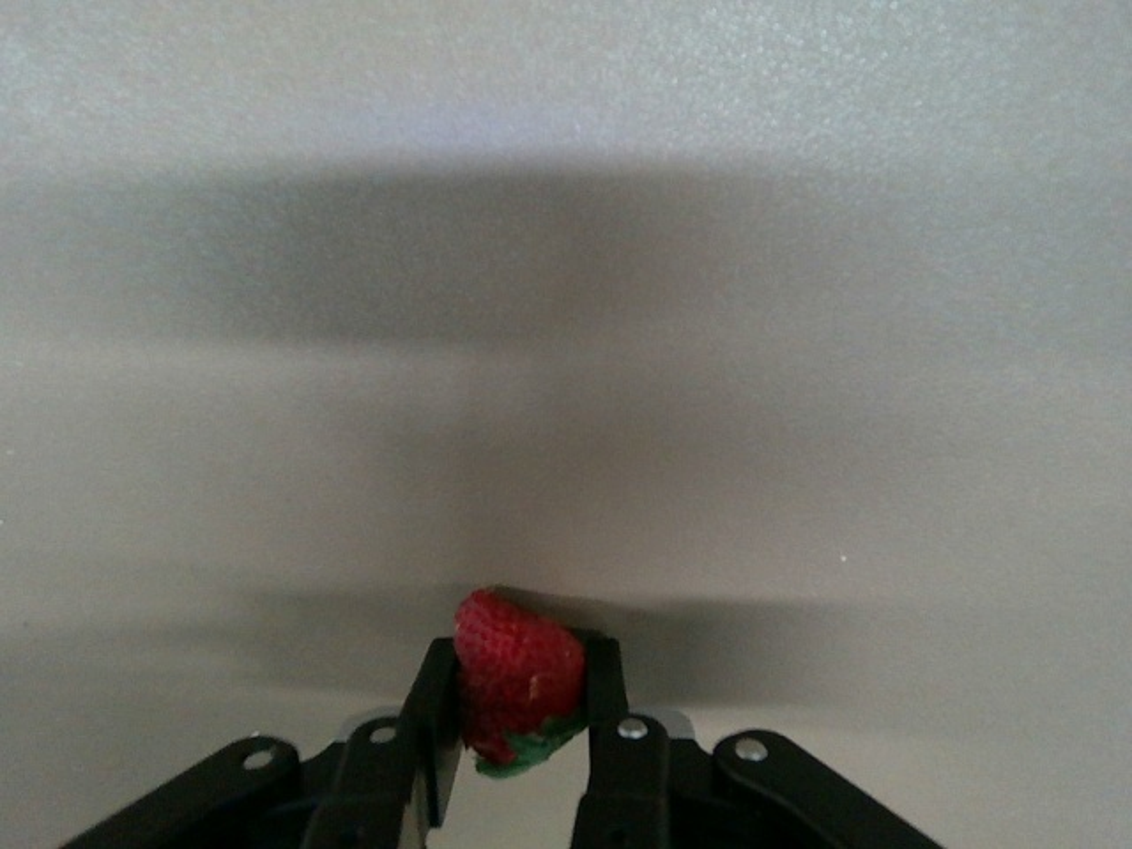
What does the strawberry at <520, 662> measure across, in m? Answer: About 0.026m.
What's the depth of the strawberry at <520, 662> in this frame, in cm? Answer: That's 13.9cm.
